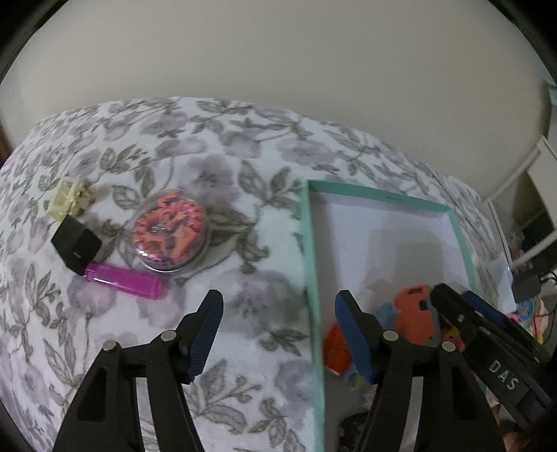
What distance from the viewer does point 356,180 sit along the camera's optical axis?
25.0 cm

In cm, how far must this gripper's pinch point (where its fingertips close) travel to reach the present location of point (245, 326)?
4.7

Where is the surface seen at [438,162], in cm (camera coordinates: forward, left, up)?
(33.6, -33.9, 16.2)

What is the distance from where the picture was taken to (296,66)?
0.25 meters

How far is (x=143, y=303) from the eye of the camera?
0.14 m

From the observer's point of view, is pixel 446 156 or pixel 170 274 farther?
pixel 446 156

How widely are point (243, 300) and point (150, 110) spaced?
0.33 m

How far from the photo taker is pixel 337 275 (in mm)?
183

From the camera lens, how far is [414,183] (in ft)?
0.92

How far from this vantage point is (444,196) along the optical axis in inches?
11.39

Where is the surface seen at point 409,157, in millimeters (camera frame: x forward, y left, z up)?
(314, -239, 147)

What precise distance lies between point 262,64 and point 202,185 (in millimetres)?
235

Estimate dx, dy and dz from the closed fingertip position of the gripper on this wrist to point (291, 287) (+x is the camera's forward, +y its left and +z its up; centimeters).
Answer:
(4.4, -1.2, -0.5)

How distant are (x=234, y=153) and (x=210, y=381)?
0.23 m

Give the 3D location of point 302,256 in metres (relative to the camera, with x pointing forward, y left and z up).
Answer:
(0.190, -0.022, -0.016)

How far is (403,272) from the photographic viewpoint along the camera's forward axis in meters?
0.20

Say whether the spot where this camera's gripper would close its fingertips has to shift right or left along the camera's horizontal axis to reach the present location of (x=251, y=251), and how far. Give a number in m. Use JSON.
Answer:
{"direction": "left", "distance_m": 0.022}

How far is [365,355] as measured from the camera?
69mm

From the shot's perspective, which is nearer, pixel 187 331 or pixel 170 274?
pixel 187 331

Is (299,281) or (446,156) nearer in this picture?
(299,281)

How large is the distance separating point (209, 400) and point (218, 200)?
0.18 meters

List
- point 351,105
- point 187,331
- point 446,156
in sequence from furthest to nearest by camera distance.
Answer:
point 446,156 → point 351,105 → point 187,331

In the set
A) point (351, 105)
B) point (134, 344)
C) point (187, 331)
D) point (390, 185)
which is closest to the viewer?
point (187, 331)

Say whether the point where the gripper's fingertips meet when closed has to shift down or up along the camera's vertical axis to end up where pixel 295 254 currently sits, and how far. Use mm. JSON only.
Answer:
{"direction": "up", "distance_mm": 21}

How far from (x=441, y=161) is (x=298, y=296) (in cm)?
42.4

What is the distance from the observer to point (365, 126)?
322 millimetres

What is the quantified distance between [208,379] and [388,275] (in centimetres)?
18.8
